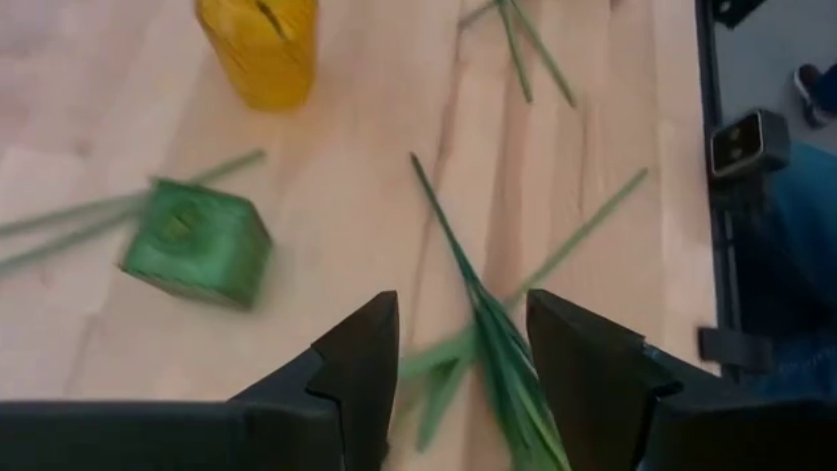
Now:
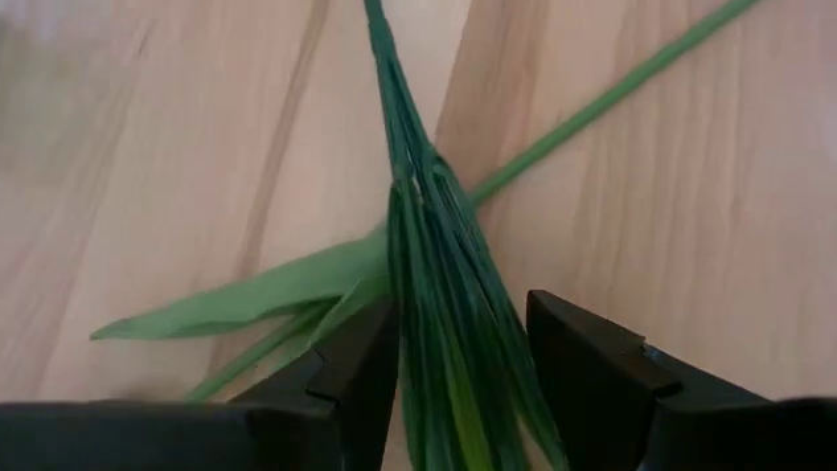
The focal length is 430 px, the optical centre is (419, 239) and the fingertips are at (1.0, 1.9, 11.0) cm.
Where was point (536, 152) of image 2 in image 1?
[528, 284]
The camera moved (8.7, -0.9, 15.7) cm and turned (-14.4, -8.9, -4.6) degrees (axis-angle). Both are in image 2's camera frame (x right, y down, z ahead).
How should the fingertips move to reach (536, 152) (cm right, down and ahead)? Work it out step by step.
Same point in image 1: (528, 284)
Lens distortion: small
With the camera's turn undone = (528, 284) rotated by (14.4, 8.9, 4.6) degrees = (603, 187)
Shift in x = 603 - 536 = 67 px
Pixels from centre = 603 - 419 = 184 px
Depth = (focal length · move right - pixels from centre · move ahead) / shift = (430 · 8.7 - 184 · 15.7) / 67 = (3741 - 2888.8) / 67 = 852.2 / 67 = 12.7 cm
Right of the camera = (x - centre x) · depth / focal length = (536 - 419) · 12.7 / 430 = 3.5 cm
Down from the camera = (y - centre y) · depth / focal length = (152 - 239) · 12.7 / 430 = -2.6 cm
From the fingertips = (right, down, depth) - fingertips = (3.5, -2.6, 12.7) - (1.0, 1.9, 11.0) = (2.5, -4.5, 1.7) cm
If I closed now, would that point be between the fingertips? no
